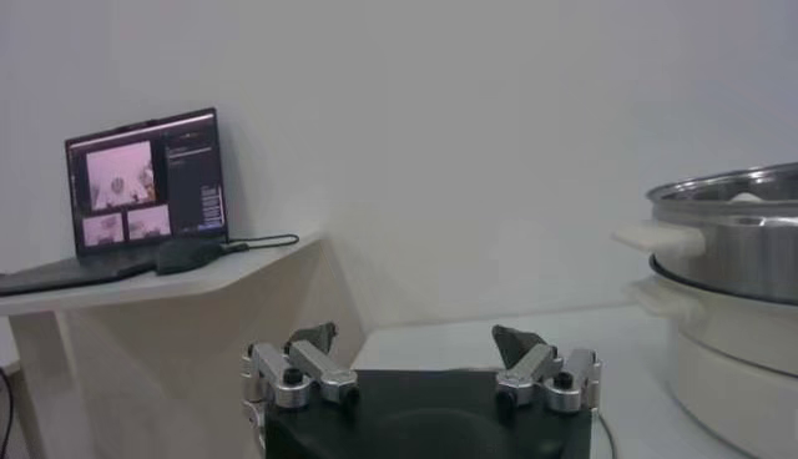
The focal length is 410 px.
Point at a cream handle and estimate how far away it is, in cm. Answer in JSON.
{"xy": [657, 238], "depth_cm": 35.0}
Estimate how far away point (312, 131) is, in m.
0.773
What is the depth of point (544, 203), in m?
0.703
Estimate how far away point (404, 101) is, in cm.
73.0
